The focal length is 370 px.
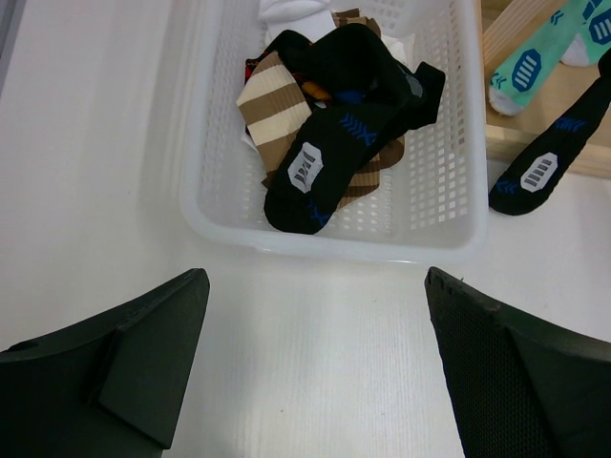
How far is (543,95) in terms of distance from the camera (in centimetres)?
51.4

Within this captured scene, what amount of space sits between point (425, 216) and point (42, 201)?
1.258 feet

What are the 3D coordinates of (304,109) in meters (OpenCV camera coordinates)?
(-0.007, -0.130, 0.404)

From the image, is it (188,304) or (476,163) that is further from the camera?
(476,163)

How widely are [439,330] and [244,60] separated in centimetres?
37.1

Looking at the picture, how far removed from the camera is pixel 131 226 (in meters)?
0.368

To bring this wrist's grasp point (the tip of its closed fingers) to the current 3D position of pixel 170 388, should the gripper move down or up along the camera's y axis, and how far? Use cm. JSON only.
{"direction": "down", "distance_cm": 3.0}

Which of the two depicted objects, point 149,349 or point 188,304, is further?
point 188,304

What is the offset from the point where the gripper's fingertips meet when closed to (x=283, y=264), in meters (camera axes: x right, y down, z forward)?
(-0.029, 0.018, 0.240)

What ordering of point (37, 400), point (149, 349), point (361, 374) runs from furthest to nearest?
point (361, 374)
point (149, 349)
point (37, 400)

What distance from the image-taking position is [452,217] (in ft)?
1.174

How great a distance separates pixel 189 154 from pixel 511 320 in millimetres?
260

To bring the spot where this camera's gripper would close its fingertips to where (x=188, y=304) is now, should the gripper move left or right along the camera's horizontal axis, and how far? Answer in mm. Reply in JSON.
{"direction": "left", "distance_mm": 43}

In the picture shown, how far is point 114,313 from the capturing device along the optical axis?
0.321 feet

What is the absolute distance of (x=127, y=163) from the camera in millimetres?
382

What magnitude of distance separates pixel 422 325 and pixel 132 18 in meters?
0.475

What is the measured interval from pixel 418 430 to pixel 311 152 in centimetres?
30.0

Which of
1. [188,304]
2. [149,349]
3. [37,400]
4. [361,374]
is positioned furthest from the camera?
[361,374]

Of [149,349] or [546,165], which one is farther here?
[546,165]

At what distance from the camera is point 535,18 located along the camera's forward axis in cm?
37.3

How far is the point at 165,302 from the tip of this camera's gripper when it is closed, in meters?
0.059

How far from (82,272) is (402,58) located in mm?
420

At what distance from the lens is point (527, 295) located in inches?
17.22

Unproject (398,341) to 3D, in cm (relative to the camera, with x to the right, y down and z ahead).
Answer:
(9.3, 11.8, 39.4)

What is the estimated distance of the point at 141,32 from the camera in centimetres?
41.9

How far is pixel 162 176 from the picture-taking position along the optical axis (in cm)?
38.6

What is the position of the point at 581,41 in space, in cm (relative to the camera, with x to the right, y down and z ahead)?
(38.7, -26.8, 52.6)
